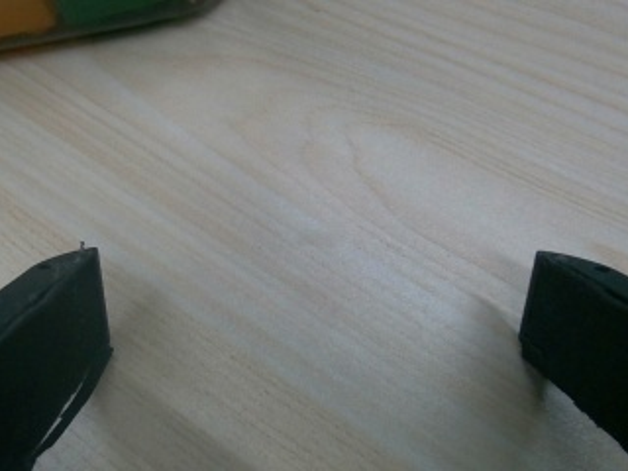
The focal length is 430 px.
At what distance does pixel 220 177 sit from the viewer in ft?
0.38

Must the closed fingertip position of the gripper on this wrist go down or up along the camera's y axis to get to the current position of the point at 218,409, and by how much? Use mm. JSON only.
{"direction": "down", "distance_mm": 30}

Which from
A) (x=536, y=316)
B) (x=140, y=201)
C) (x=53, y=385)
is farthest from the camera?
(x=140, y=201)

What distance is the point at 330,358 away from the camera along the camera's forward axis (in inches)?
3.76

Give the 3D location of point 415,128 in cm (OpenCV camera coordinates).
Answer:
(2.9, -3.1, 12.8)

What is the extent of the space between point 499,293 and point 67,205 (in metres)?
0.11

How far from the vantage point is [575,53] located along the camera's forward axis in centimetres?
14.8

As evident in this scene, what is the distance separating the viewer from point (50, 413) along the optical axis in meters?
0.06

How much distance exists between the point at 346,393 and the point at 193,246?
0.164 ft

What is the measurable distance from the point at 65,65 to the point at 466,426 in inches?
5.94

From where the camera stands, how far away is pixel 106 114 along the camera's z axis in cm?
12.2

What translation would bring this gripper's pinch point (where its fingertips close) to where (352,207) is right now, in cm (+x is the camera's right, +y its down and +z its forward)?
(1.2, -1.4, 0.1)

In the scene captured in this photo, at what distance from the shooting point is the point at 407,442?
89 mm

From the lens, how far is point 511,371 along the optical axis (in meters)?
0.10

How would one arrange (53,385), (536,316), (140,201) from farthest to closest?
(140,201) → (536,316) → (53,385)

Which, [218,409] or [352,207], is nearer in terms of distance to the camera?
[218,409]

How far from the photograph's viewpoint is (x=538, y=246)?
11.3cm

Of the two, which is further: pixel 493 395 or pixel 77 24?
pixel 77 24

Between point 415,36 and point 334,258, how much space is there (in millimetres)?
87

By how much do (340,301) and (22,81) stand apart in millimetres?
119

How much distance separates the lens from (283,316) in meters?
0.10

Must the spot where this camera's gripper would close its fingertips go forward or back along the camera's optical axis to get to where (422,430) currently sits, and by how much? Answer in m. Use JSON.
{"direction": "back", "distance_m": 0.022}

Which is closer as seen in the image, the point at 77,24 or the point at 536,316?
the point at 536,316

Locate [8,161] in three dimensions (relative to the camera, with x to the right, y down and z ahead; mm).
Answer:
(-86, -21, 112)

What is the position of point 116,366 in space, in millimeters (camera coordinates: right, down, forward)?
(-44, 29, 90)

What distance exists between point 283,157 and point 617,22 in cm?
12.9

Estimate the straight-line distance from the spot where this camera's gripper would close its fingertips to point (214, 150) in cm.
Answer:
4.1
